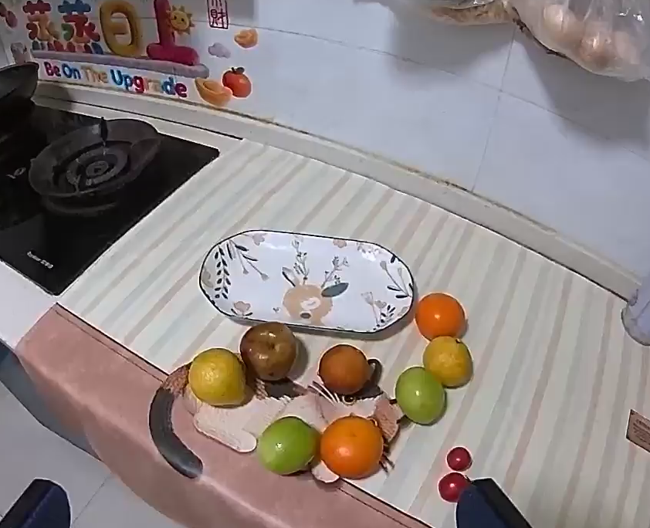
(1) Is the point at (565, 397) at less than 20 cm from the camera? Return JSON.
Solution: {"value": false}
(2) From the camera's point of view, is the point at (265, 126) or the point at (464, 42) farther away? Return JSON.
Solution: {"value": "point at (265, 126)"}
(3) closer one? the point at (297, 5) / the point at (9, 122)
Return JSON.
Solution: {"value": "point at (297, 5)"}
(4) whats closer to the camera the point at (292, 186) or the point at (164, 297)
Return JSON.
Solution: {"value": "point at (164, 297)"}
